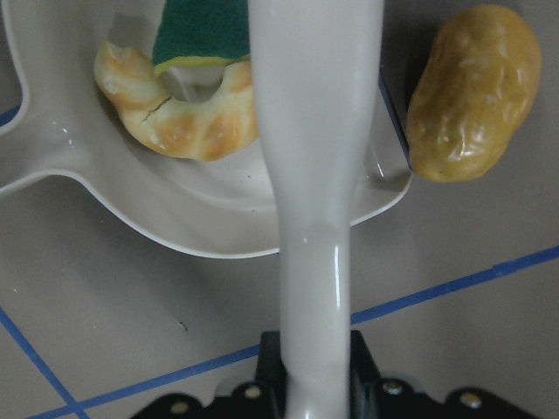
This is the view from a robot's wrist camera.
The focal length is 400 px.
I want to know how far the surface at 271,71 is from the camera. (Unit: centimetres) Return JSON.
Answer:
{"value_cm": 12}
Pick the farther one: the surface at 374,305 or the surface at 408,25. Return JSON.
Answer:
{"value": "surface at 374,305"}
Checking: how far is the surface at 402,150 from my camera right now in centimetres? Return JSON.
Answer:
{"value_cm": 27}
